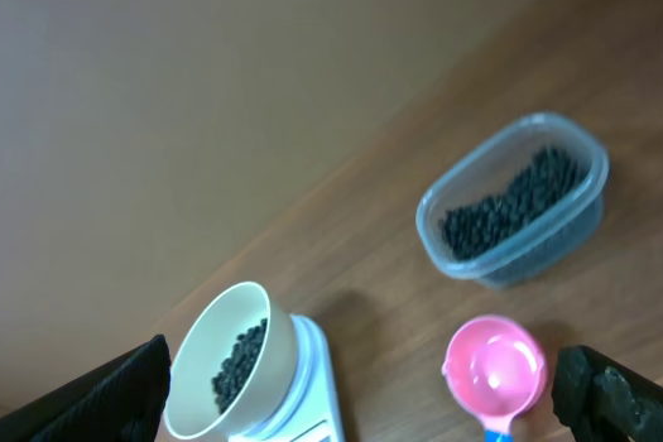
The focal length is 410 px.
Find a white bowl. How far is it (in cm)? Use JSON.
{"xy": [236, 311], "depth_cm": 50.5}
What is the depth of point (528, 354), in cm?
30.8
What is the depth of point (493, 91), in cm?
55.4
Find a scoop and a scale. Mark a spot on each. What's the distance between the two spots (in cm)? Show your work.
Scoop: pixel (494, 366), depth ≈ 32.2 cm
Scale: pixel (303, 422), depth ≈ 41.0 cm
Offset across the image ≈ 18.7 cm
Depth offset = 41.0 - 32.2 = 8.8 cm
Distance = √(offset across the image² + depth offset²) = √(18.7² + 8.8²) = 20.7 cm
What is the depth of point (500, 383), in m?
0.312
